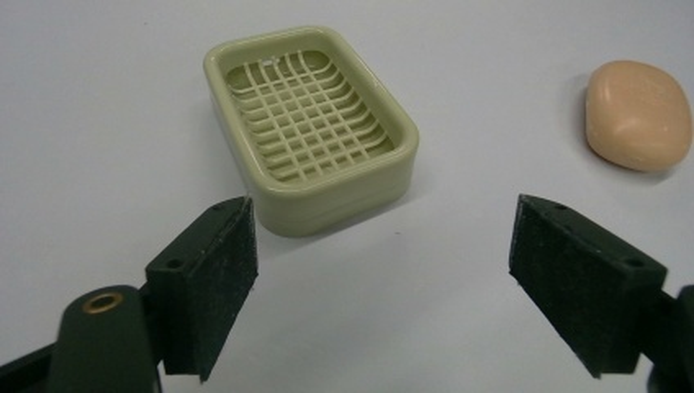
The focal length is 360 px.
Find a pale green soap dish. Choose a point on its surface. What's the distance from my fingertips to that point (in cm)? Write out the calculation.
Where the fingertips would meet: pixel (377, 220), depth ≈ 11.4 cm
Pale green soap dish: pixel (324, 135), depth ≈ 19.5 cm
Ahead = object depth - fingertip depth = 19.5 - 11.4 = 8.1 cm
Right of the fingertips ≈ -2.2 cm
Down from the fingertips ≈ -4.1 cm
Straight-line distance = sqrt(ahead^2 + right^2 + down^2) = sqrt(8.1^2 + (-2.2)^2 + (-4.1)^2) = 9.3 cm
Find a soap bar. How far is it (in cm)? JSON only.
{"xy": [637, 105], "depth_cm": 20.8}
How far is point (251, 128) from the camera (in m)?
0.19
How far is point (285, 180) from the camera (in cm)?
17.7
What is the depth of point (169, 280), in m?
0.06
